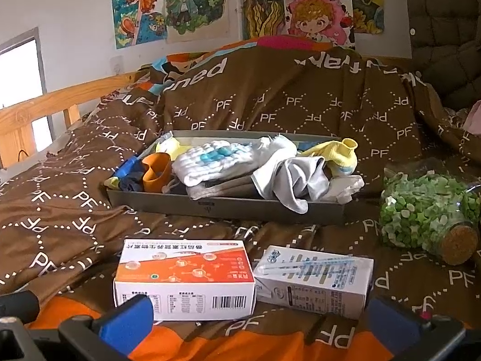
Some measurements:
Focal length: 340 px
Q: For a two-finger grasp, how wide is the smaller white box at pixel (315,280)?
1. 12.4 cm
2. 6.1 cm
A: 2.
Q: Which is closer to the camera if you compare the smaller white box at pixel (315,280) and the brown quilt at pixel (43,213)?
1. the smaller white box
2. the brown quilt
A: 1.
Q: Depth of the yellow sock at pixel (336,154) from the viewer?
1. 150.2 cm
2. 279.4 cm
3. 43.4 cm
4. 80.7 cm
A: 3.
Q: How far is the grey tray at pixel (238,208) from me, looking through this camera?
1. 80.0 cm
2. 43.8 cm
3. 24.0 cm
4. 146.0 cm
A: 2.
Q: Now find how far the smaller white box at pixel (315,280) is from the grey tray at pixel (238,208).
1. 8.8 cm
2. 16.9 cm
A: 2.
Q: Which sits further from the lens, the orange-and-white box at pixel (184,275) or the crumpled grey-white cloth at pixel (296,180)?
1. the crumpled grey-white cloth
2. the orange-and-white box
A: 1.
